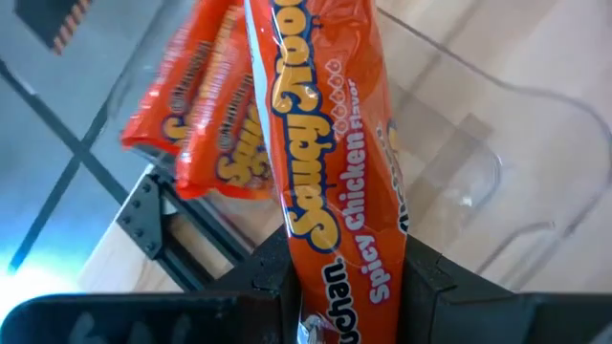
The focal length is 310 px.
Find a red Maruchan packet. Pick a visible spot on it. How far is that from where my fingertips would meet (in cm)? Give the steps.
Where the fingertips would meet: pixel (337, 228), depth ~ 11.0 cm
Red Maruchan packet: pixel (222, 161), depth ~ 19.2 cm
Ahead = object depth - fingertip depth = 19.2 - 11.0 = 8.2 cm
Right of the fingertips ~ -6.4 cm
Down from the fingertips ~ -2.7 cm
Total distance = sqrt(ahead**2 + right**2 + down**2) = sqrt(8.2**2 + (-6.4)**2 + (-2.7)**2) = 10.7 cm
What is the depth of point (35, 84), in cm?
162.8
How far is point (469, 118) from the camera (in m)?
0.24
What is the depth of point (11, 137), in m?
1.67
